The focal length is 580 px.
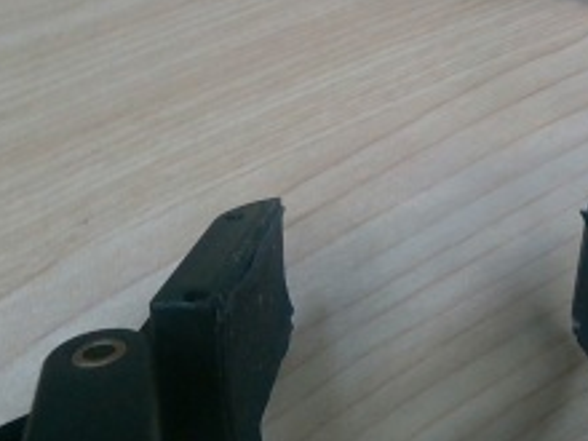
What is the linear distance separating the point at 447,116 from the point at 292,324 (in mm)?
60

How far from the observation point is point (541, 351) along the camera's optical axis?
0.101 meters

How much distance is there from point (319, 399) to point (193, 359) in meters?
0.041

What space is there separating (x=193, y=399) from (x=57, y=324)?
0.058 m

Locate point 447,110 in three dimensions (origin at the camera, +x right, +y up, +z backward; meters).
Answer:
(0.036, 0.026, -0.132)

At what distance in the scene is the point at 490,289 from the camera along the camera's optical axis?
109mm

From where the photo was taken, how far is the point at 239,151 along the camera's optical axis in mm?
134

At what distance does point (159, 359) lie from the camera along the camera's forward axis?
0.231 ft

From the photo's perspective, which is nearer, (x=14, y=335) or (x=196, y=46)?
(x=14, y=335)

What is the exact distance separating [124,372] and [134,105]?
0.307 ft

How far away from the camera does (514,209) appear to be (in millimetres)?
116

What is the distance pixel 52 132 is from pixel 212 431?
9.7 cm

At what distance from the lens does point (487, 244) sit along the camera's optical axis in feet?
0.372

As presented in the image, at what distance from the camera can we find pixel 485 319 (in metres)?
0.106

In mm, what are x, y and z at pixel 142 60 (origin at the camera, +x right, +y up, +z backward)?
(-37, 40, -153)

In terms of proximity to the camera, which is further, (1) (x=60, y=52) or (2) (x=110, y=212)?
(1) (x=60, y=52)

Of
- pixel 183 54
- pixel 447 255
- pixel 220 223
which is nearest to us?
pixel 220 223

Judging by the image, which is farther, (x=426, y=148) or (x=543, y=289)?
(x=426, y=148)

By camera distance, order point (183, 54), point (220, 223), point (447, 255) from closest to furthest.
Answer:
point (220, 223) < point (447, 255) < point (183, 54)

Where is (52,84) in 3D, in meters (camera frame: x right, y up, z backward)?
(-0.058, 0.033, -0.153)

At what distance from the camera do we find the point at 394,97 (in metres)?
0.136

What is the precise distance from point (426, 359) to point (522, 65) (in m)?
0.078

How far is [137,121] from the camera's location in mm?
143
